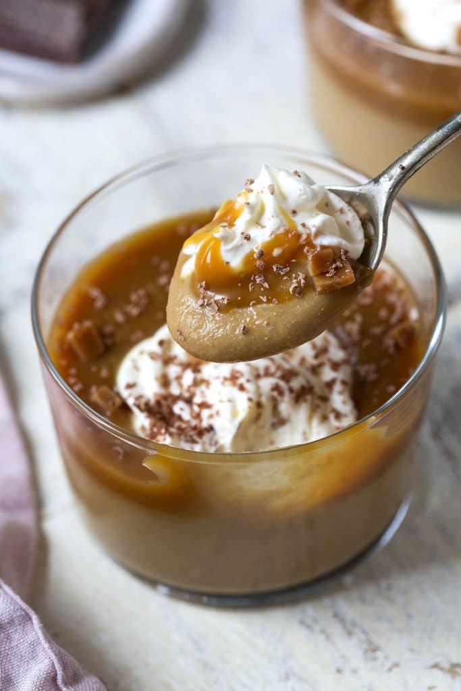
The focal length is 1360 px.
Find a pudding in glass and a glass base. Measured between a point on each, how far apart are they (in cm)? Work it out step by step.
Pudding in glass: at (231, 425), depth ≈ 27.0 cm
Glass base: at (283, 592), depth ≈ 29.2 cm
Offset in the image plane ≈ 3.9 cm
Depth offset = 29.2 - 27.0 = 2.2 cm
Straight-line distance = sqrt(offset in the image plane^2 + depth offset^2) = sqrt(3.9^2 + 2.2^2) = 4.5 cm
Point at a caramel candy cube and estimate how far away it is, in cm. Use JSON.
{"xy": [335, 279], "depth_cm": 25.2}
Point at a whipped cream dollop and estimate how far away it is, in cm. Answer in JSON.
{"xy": [237, 395], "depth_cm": 27.4}
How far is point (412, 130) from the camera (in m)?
0.353
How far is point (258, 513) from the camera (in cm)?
26.7
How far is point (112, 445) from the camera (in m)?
0.263
